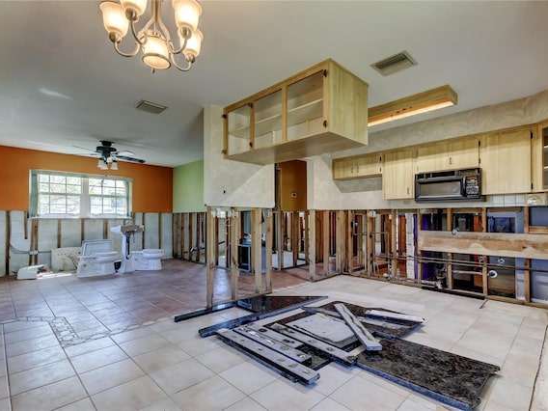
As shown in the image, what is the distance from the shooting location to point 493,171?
4.16m

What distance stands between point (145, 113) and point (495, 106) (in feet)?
16.5

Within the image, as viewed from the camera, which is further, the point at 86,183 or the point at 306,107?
the point at 86,183

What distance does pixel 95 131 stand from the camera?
17.1 feet

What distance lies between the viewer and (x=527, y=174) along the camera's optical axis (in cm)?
387

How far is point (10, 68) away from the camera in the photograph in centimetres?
296

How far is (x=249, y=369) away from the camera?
239cm

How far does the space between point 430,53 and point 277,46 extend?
1469 mm

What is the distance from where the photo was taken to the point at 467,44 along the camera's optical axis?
2.63m

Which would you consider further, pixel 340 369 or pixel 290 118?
pixel 290 118

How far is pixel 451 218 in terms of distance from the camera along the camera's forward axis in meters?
4.79

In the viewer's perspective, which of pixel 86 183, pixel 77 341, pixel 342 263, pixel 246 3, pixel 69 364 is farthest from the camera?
pixel 86 183

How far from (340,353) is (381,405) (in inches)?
23.6

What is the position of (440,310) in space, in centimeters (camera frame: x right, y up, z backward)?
(219, -138, -383)

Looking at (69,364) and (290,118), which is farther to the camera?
(290,118)

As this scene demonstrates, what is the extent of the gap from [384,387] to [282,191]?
538 centimetres

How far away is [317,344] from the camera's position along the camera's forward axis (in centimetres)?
270

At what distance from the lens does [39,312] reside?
12.7 ft

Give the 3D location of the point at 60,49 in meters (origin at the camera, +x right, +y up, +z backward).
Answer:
(-1.93, 1.41, -2.63)

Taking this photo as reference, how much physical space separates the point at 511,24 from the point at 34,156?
855cm

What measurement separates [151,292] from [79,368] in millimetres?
2441

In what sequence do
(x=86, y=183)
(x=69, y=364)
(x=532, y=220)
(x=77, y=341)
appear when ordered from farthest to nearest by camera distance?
(x=86, y=183)
(x=532, y=220)
(x=77, y=341)
(x=69, y=364)

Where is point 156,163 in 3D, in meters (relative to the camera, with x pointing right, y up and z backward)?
(-3.36, 1.20, -8.33)
